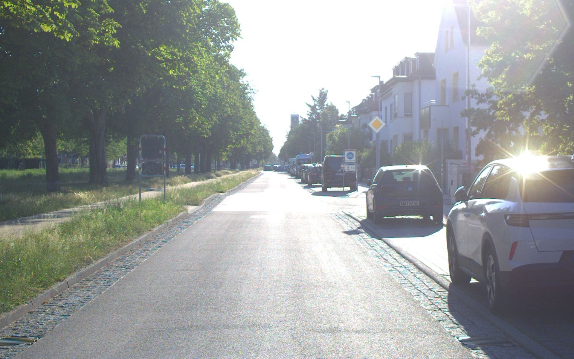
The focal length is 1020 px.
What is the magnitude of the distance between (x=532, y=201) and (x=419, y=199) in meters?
15.4

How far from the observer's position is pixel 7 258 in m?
13.6

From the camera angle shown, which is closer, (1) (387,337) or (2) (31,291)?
(1) (387,337)

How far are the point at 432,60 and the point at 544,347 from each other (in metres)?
66.9

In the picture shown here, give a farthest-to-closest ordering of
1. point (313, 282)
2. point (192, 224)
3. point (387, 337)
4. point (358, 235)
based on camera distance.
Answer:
1. point (192, 224)
2. point (358, 235)
3. point (313, 282)
4. point (387, 337)

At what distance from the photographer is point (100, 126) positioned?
4958cm

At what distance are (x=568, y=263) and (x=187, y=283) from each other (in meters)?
5.40

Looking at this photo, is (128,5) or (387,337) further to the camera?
(128,5)

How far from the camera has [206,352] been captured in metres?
8.61

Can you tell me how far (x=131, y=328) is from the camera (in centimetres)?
997

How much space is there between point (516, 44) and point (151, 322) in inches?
692

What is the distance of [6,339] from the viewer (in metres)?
9.54

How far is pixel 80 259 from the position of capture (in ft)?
47.1

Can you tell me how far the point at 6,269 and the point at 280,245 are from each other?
7.24 m

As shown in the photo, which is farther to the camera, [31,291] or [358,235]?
[358,235]

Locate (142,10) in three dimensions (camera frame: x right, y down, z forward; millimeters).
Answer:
(-5175, -5952, 37249)

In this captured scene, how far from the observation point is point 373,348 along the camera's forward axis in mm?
8940

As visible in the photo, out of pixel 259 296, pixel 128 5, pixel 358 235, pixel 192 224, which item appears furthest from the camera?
pixel 128 5

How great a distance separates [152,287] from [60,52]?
19323 mm

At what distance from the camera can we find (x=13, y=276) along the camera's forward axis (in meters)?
12.4

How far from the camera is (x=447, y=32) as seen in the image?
198 feet

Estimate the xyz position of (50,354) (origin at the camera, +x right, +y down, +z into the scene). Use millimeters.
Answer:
(-1985, 1495, 8659)

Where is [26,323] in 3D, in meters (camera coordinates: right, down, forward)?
(-2.63, 1.49, 10.42)
